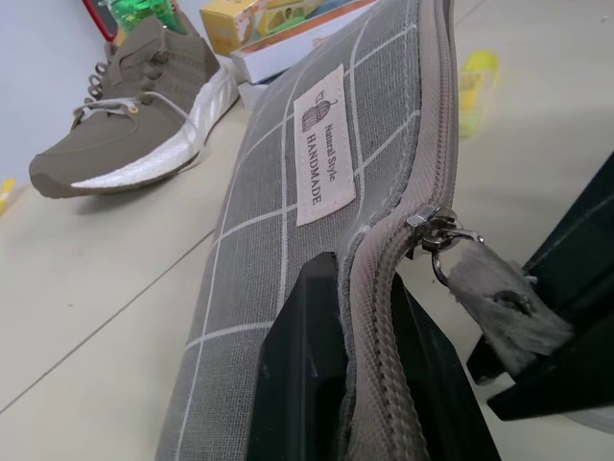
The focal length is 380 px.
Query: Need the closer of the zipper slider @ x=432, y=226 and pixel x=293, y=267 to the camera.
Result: It looks like the zipper slider @ x=432, y=226 is nearer.
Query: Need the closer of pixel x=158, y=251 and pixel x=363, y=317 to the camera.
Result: It looks like pixel x=363, y=317 is nearer.
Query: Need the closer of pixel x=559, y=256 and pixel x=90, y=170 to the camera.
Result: It looks like pixel x=559, y=256 is nearer.
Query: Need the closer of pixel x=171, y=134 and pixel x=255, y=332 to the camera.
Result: It looks like pixel x=255, y=332 is nearer.
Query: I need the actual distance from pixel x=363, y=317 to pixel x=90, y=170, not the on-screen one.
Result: The distance is about 287 millimeters.
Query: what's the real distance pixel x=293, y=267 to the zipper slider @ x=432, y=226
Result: Around 48 millimeters, point to point.
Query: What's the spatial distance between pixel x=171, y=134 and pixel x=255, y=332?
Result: The distance is about 262 millimeters.
